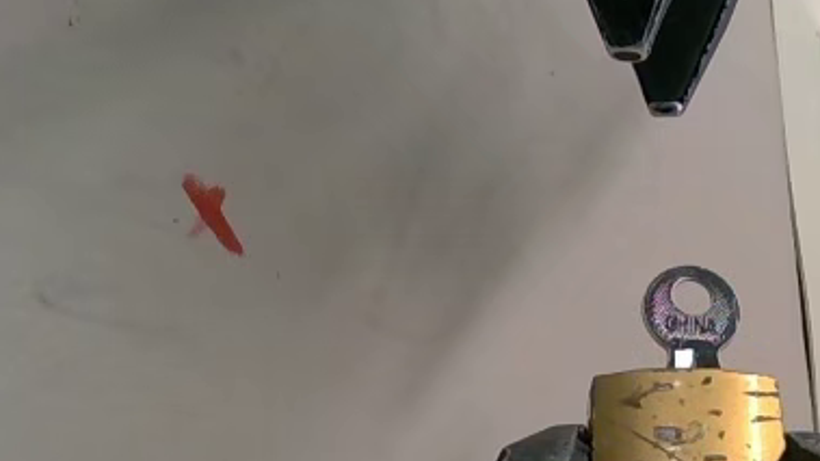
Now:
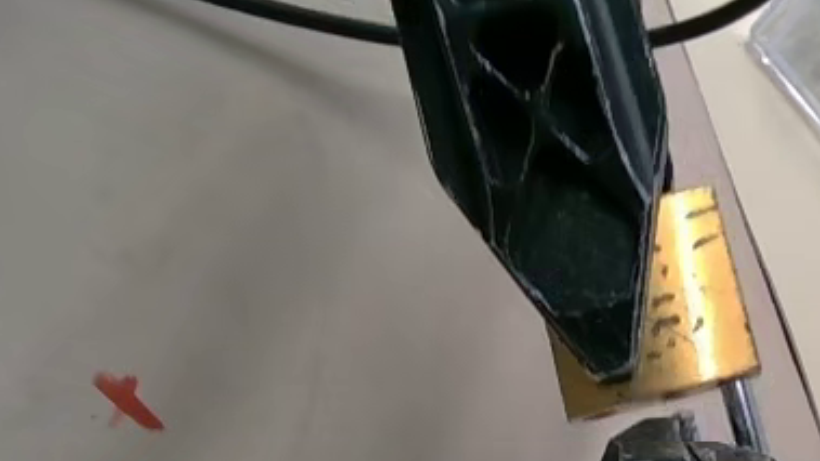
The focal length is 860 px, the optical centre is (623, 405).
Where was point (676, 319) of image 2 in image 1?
moved
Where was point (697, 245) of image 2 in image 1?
moved
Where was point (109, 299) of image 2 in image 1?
[210, 100]
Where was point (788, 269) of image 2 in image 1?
[815, 268]
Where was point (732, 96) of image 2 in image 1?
[801, 83]
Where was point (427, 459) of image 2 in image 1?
[478, 360]
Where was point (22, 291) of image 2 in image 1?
[126, 63]
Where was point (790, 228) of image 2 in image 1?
out of view
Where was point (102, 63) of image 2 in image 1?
out of view
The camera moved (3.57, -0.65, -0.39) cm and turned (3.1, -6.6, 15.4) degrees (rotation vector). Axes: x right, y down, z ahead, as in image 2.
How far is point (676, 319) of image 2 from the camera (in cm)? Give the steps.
Match in image 1: it moved, so can't triangulate
Depth by eye ≈ 10.0 cm
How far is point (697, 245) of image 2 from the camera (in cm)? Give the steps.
Match in image 1: it moved, so can't triangulate
Depth by eye ≈ 10.2 cm
